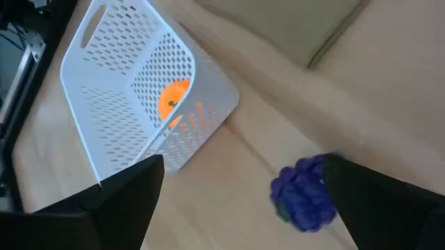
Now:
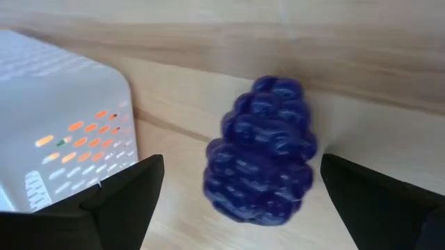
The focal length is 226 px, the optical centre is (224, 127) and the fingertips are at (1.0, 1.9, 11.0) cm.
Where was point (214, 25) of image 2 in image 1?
[319, 110]
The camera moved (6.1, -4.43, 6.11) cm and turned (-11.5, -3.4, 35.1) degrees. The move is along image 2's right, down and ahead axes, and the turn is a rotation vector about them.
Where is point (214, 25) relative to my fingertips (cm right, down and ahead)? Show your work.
Same point in image 1: (319, 110)
Lens distortion: small
Without the rotation = (319, 110) rotated by (11.5, 3.4, -35.1) degrees = (297, 3)
Parallax in x = 297 - 214 = 83 px
Pixels from centre = 297 - 224 = 73 px
Depth = (focal length · move right - pixels from centre · move ahead) / parallax = (226 · 6.1 - 73 · 6.11) / 83 = (1378.6 - 446.03) / 83 = 932.57 / 83 = 11.2 cm
Right of the camera = (x - centre x) · depth / focal length = (214 - 224) · 11.2 / 226 = -0.5 cm
Down from the camera = (y - centre y) · depth / focal length = (25 - 127) · 11.2 / 226 = -5.1 cm
Offset = (right, down, depth) - fingertips = (-0.5, -5.1, 11.2) - (1.0, 1.9, 11.0) = (-1.5, -7.0, 0.2) cm
Between the fingers? no
